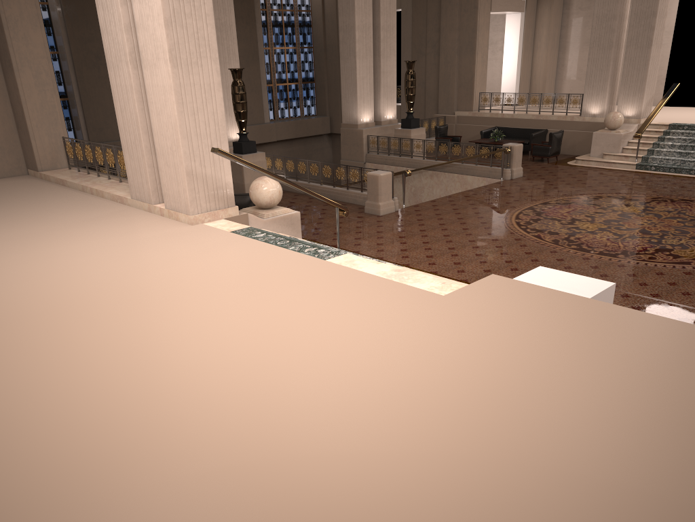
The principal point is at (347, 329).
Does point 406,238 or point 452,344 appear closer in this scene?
point 452,344

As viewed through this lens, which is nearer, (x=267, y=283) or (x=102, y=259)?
(x=267, y=283)

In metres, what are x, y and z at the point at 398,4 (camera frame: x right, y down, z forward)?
(1.85, -11.70, 21.54)

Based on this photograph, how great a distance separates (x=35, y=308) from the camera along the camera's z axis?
5.34 m

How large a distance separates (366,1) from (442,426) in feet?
55.1

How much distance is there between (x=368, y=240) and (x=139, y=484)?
791 centimetres

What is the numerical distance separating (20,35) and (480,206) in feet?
30.4

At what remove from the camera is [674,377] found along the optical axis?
383 centimetres

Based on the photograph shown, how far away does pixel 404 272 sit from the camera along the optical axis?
5873mm

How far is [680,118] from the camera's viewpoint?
57.5 feet

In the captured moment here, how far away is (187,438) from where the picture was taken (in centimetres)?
339

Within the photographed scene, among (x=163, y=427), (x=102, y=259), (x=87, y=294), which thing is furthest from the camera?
(x=102, y=259)

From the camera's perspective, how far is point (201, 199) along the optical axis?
25.9 feet

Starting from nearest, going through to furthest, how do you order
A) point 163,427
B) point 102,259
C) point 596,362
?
point 163,427 < point 596,362 < point 102,259

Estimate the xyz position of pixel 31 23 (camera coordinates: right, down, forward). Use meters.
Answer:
(-5.77, -5.58, 10.91)

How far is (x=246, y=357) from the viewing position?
4.30 metres

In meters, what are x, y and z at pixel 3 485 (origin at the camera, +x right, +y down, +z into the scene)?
(-1.77, 0.80, 3.07)

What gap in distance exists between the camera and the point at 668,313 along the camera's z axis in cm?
714

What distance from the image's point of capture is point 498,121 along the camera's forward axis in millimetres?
19751

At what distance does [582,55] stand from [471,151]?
10.8 metres

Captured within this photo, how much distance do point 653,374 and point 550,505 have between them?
5.21 feet

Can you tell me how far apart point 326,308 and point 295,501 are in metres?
2.45
